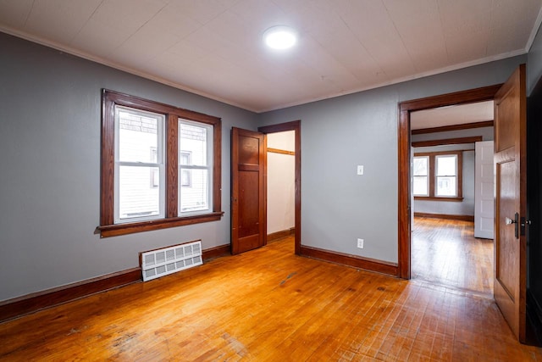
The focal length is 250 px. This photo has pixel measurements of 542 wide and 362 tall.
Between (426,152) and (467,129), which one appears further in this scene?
(426,152)

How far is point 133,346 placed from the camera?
183 centimetres

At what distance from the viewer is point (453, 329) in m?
2.05

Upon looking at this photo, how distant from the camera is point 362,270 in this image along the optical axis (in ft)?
11.2

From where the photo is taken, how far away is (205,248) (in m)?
3.79

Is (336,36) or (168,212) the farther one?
(168,212)

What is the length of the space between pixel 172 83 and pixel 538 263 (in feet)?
14.4

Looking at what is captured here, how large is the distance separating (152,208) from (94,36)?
6.37 ft

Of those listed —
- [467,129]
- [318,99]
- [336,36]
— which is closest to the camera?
[336,36]

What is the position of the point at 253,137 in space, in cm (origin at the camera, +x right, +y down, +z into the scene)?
(-31, -78, 445)

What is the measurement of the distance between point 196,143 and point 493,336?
3865 mm

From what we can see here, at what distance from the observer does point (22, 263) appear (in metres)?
2.25

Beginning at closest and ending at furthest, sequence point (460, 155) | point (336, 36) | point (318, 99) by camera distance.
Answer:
point (336, 36) → point (318, 99) → point (460, 155)

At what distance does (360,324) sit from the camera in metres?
2.13

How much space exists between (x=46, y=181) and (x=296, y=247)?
3319 mm

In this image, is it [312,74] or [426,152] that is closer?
[312,74]

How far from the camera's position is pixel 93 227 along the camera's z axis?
2.67 metres

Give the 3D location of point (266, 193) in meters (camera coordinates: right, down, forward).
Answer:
(-0.09, 0.24, 4.72)

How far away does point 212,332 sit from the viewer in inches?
78.9

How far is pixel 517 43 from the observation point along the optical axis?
232 centimetres

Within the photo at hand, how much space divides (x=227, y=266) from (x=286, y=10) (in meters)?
3.13

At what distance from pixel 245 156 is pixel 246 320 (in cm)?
274

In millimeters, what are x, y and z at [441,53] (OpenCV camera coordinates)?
(1754, -1305, 2533)
